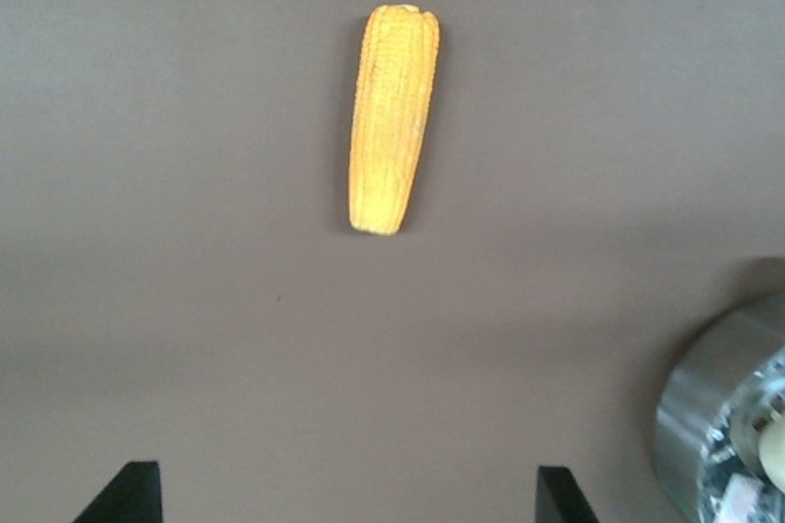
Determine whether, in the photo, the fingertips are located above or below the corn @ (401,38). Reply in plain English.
The fingertips appear below the corn @ (401,38) in the photo.
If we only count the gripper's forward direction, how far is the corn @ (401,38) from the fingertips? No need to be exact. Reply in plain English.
27 cm from the fingertips.
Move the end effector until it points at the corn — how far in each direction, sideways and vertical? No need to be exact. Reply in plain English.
Translate 2 cm right and 17 cm up.
